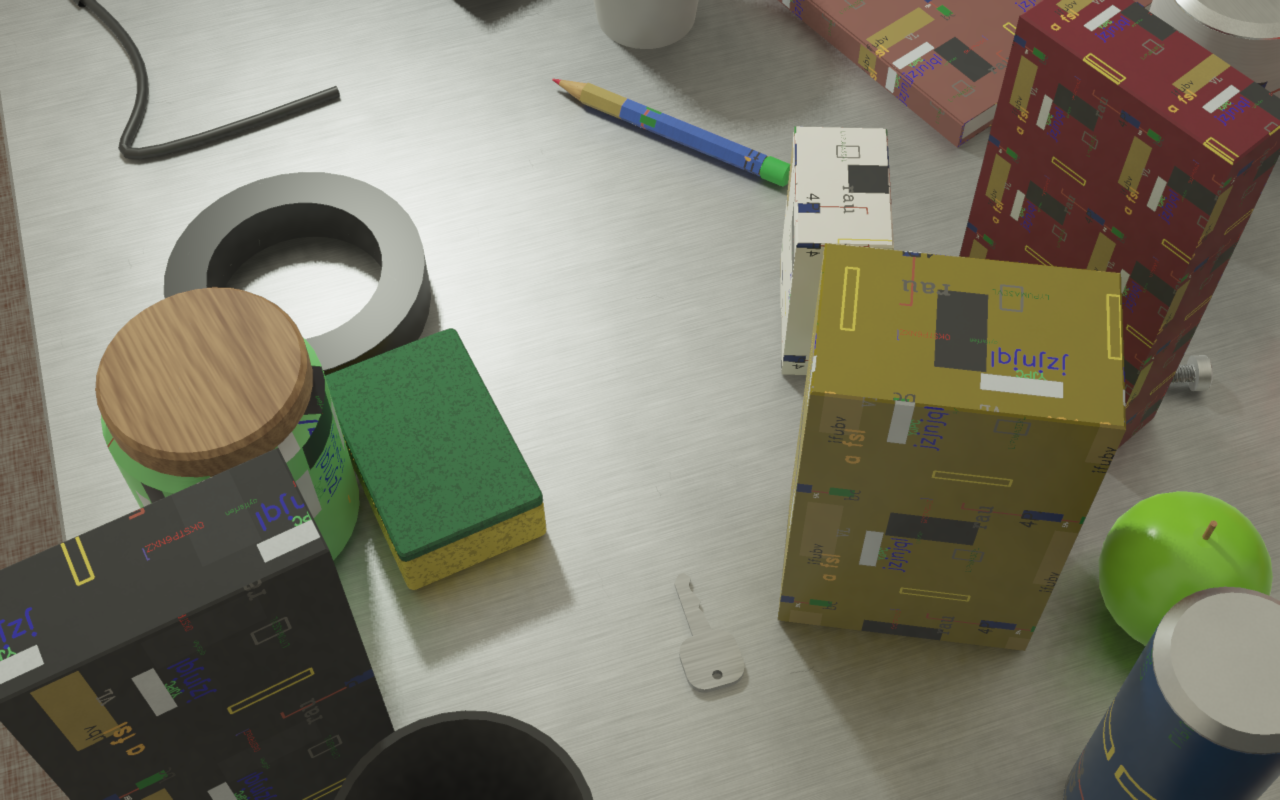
The camera is separated from point [1126, 8] by 0.546 meters.
The camera is separated from point [39, 38] by 0.805 meters.
The camera is separated from point [429, 735] by 0.513 meters.
The camera is separated from point [449, 4] by 0.816 meters.
